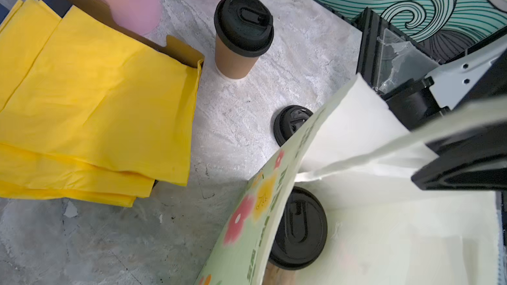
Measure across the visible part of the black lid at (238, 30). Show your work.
Actual size ≈ 8.2 cm
Endpoints: (225, 45), (263, 4)
Apparent size = √((263 − 225)² + (45 − 4)²) = 56 px
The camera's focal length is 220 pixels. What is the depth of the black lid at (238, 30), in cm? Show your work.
Distance from the camera = focal length × actual size ÷ apparent size = 220 × 8.2 ÷ 56 = 32.2 cm
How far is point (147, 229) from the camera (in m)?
0.314
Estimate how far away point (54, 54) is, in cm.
26.4
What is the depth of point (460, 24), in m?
0.539
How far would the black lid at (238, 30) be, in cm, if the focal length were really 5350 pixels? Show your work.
Distance from the camera = focal length × actual size ÷ apparent size = 5350 × 8.2 ÷ 56 = 783.4 cm
